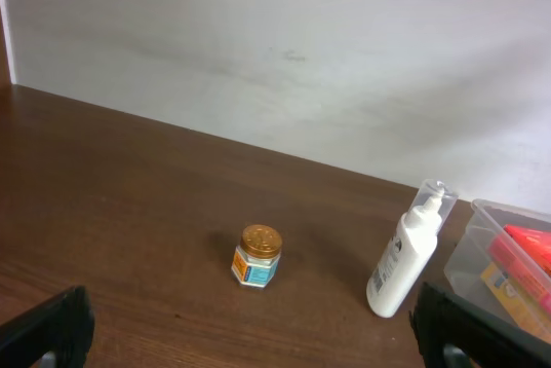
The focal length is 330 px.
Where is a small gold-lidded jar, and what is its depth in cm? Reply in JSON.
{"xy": [257, 256], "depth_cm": 30.2}
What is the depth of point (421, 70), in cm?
53.0
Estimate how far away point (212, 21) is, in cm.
54.7
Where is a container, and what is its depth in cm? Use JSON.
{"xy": [496, 277], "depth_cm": 32.9}
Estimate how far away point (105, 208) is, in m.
0.384
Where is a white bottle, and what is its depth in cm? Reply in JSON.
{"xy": [411, 246], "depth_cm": 28.1}
